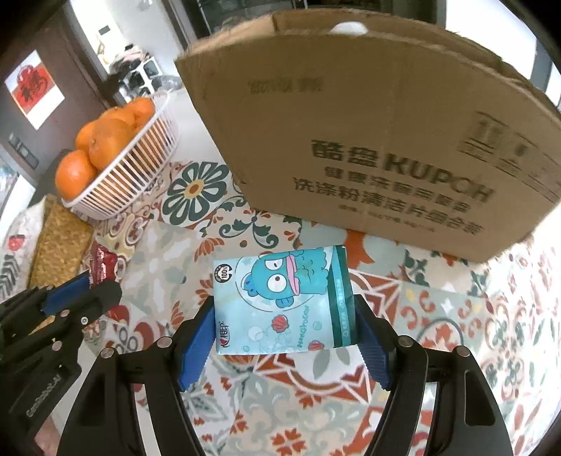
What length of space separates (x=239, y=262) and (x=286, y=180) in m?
0.065

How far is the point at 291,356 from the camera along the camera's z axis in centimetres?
14.4

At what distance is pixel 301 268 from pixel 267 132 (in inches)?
2.85

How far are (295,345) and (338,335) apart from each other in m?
0.020

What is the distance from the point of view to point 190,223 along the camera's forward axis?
8.48 inches

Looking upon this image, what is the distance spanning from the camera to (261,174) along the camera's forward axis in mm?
143

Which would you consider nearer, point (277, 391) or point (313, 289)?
point (313, 289)

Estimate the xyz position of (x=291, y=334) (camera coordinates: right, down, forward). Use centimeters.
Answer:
(0.4, 4.3, 9.3)

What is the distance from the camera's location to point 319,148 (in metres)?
0.103

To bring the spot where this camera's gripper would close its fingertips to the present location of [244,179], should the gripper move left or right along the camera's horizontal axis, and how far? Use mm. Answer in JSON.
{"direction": "left", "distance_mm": 30}

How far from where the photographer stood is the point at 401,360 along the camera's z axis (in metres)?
0.062

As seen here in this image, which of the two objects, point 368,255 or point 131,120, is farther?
point 131,120

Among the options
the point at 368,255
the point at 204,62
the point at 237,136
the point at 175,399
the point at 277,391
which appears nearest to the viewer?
the point at 175,399

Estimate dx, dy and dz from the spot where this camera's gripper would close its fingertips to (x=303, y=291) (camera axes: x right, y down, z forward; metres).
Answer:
(0.008, -0.013, -0.030)

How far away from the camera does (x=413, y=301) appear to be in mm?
143

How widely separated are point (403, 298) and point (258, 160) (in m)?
0.145

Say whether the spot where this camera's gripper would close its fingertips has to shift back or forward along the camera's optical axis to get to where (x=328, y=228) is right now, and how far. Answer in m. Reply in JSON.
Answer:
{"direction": "forward", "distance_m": 0.053}

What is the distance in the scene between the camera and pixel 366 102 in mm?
68

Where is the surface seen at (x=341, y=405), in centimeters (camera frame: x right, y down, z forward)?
(4.2, 11.9, 12.1)

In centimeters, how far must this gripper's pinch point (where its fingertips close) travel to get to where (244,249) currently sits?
7.6

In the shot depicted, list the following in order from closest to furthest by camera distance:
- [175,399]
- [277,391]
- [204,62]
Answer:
[175,399] → [204,62] → [277,391]

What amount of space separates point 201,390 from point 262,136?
195 mm

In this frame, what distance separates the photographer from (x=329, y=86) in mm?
68

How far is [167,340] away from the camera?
7.3 cm

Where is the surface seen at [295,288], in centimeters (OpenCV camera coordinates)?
(0.6, 2.2, 10.0)

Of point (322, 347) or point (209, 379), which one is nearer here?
point (322, 347)

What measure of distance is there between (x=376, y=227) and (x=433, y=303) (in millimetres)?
80
